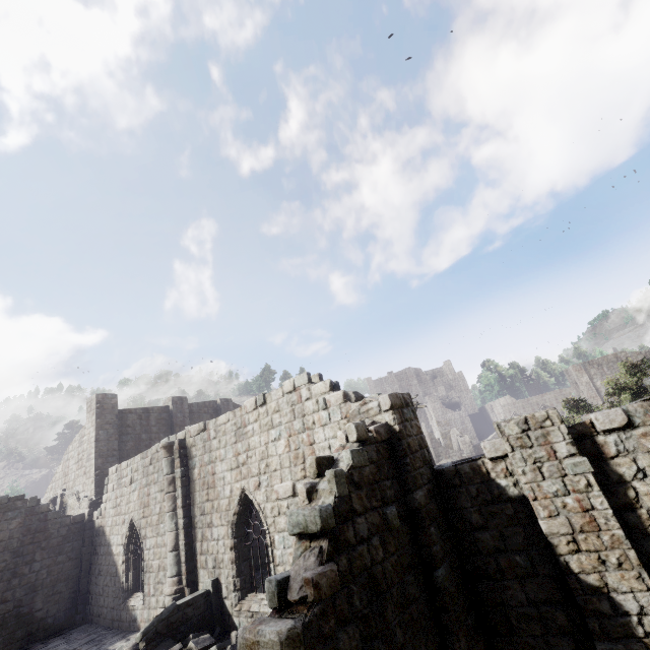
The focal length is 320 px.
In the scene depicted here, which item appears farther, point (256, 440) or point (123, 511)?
point (123, 511)

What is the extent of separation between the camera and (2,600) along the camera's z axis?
48.4 ft

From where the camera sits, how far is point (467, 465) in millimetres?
7902

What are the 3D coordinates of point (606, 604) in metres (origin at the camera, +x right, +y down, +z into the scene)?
(5.23, 5.19, 6.03)

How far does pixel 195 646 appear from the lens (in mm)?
8820

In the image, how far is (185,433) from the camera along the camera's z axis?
44.6 feet

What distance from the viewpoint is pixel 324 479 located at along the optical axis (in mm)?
6219

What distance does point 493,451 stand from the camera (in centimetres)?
770

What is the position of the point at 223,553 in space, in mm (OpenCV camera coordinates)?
(-3418, 7712, 10992)

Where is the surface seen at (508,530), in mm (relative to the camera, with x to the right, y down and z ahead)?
(4081, 4578, 7234)

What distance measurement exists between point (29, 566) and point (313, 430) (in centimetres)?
1755

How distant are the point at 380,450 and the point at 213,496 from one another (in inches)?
307

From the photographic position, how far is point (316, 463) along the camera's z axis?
641cm

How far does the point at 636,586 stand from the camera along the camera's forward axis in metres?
5.93

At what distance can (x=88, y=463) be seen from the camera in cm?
1970

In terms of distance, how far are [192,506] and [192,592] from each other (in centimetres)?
271

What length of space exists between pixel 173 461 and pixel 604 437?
14.0m

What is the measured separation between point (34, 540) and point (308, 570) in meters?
19.6

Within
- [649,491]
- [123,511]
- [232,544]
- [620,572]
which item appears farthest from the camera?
[123,511]

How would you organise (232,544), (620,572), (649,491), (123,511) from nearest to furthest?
(620,572), (649,491), (232,544), (123,511)

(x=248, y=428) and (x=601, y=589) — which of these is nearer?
(x=601, y=589)

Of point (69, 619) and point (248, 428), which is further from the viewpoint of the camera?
point (69, 619)

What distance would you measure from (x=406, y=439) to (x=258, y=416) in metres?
5.40
